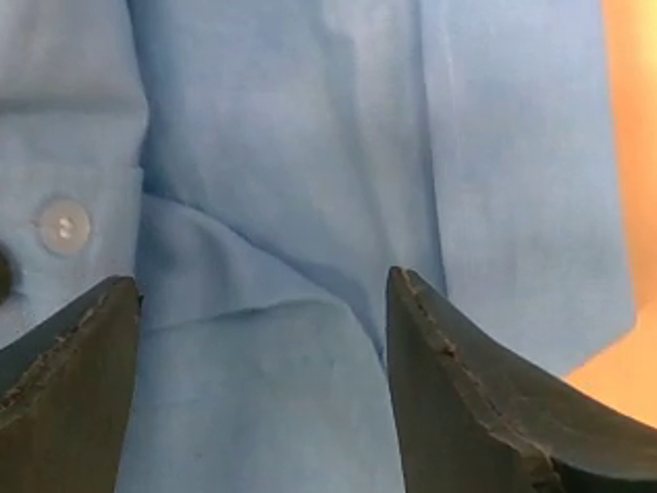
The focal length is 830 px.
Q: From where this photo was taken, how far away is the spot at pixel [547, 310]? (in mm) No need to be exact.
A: 194 mm
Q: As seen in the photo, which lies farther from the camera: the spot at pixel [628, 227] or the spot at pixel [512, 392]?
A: the spot at pixel [628, 227]
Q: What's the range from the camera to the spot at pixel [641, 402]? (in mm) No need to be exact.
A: 208 mm
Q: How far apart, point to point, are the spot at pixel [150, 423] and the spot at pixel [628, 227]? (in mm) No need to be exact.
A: 129 mm
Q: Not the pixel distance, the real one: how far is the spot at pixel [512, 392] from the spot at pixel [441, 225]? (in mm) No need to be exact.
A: 101 mm
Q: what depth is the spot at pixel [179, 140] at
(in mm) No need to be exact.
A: 205 mm
